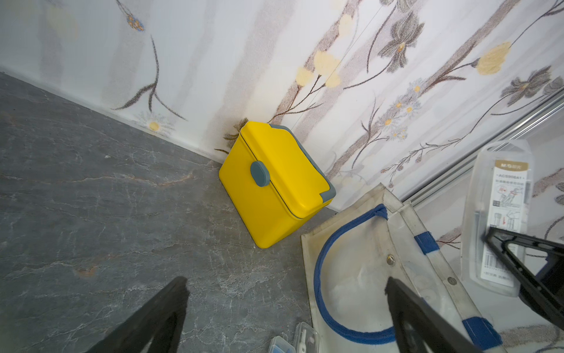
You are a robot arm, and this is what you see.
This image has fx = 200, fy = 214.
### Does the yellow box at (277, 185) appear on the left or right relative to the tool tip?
left

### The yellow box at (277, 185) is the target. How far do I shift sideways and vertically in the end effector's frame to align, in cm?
1.7 cm to the left / 8.7 cm down

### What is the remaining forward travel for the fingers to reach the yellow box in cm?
about 24.2 cm

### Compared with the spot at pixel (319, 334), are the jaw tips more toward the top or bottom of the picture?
top

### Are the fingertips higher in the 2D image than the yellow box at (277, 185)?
no

